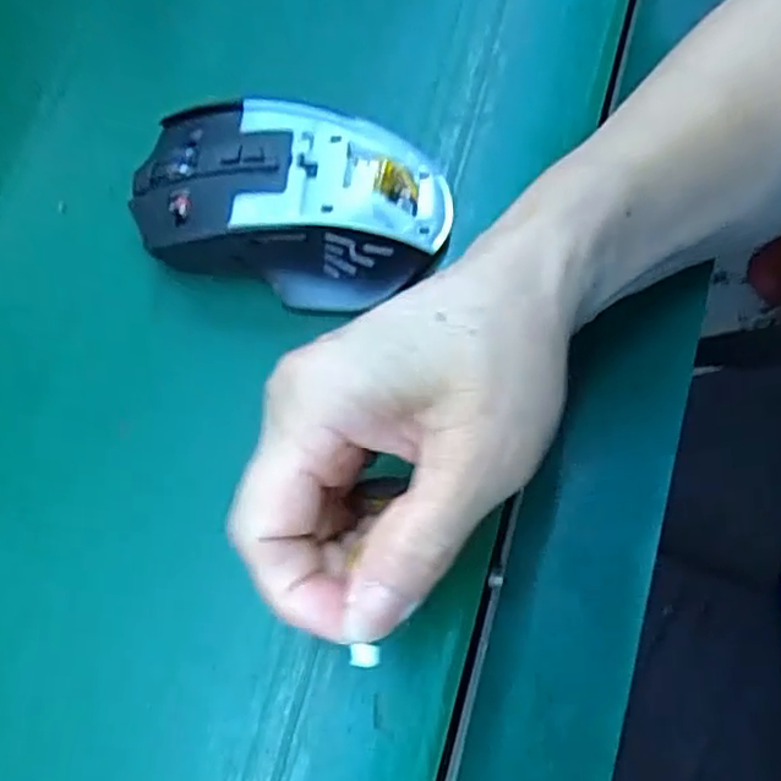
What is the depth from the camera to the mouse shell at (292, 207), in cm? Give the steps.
Opposite edges: (151, 152), (441, 256)
Actual size parallel to the image plane ≈ 11.3 cm
Size in the image = √((441 − 151)² + (256 − 152)²) = 308 px
Focal length ≈ 770 px
Distance from the camera = focal length × actual size ÷ size in the image = 770 × 11.3 ÷ 308 = 28.2 cm
